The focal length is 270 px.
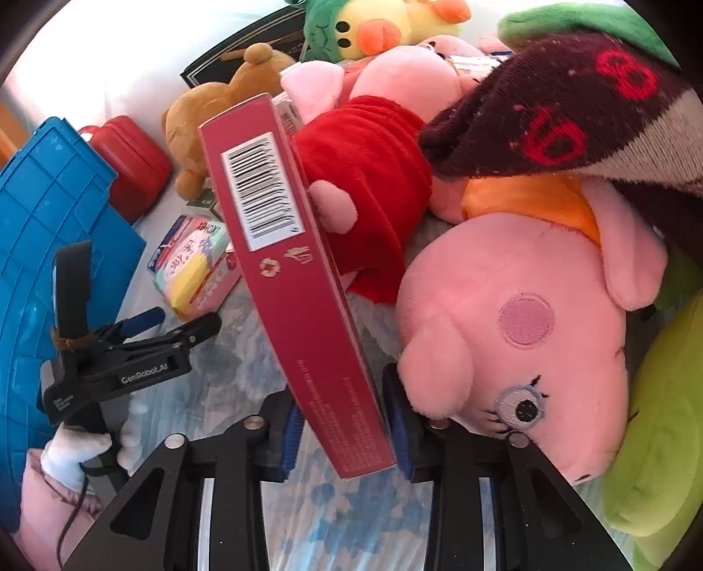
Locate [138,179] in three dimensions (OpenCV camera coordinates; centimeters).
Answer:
(-42.1, -24.2, 38.6)

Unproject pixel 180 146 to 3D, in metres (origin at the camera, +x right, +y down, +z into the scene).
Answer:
(-0.176, -0.162, 0.212)

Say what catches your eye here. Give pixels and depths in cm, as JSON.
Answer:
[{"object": "long dark red box", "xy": [290, 272], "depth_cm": 7.1}]

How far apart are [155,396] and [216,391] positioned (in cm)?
9.9

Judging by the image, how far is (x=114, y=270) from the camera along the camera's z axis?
1.005 ft

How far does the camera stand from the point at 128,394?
228 mm

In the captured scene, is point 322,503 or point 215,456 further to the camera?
point 322,503

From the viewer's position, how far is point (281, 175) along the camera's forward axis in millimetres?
63

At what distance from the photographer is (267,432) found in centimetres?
7.4

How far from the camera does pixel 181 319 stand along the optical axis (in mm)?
204

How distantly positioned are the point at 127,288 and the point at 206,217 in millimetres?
236

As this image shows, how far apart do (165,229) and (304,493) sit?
418 mm

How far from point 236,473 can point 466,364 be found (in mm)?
70

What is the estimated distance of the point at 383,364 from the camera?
14.7 centimetres

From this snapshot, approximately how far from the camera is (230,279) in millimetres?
220

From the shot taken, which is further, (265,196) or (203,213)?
(203,213)

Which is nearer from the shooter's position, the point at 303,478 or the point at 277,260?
the point at 277,260

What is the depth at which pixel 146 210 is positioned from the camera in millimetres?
456
